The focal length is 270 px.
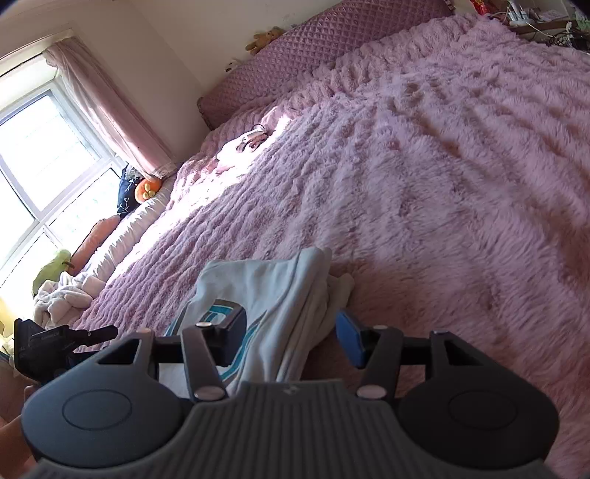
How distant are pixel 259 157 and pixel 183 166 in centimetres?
74.5

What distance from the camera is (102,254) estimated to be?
1.268 meters

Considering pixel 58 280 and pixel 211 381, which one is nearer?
pixel 211 381

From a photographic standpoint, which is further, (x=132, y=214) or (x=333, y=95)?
(x=132, y=214)

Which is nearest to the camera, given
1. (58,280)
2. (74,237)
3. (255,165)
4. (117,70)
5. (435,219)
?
(435,219)

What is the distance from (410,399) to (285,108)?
158.8 cm

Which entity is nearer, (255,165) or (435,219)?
(435,219)

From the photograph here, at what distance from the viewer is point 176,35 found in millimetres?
1792

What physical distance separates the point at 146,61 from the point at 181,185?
4.322 feet

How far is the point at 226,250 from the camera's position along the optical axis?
500 millimetres

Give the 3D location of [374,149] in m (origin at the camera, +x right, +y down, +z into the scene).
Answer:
(0.142, -0.170, 0.438)

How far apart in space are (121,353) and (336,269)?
223 millimetres

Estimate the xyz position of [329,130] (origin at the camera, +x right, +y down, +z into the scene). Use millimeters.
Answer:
(111, -338, 741)

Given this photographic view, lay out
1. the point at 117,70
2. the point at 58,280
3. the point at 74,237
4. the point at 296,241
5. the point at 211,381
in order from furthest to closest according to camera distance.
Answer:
the point at 74,237 > the point at 117,70 > the point at 58,280 > the point at 296,241 > the point at 211,381

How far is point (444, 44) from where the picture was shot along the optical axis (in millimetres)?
827

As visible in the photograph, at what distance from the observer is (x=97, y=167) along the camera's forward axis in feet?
6.364

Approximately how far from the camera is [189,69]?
6.645 ft

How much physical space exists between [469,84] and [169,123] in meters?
1.968

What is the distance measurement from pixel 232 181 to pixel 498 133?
0.861m

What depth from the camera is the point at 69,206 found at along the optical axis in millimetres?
1707

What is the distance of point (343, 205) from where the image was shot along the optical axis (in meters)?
0.357

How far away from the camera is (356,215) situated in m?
0.321

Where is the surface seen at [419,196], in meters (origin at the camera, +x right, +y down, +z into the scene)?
(0.139, -0.056, 0.273)
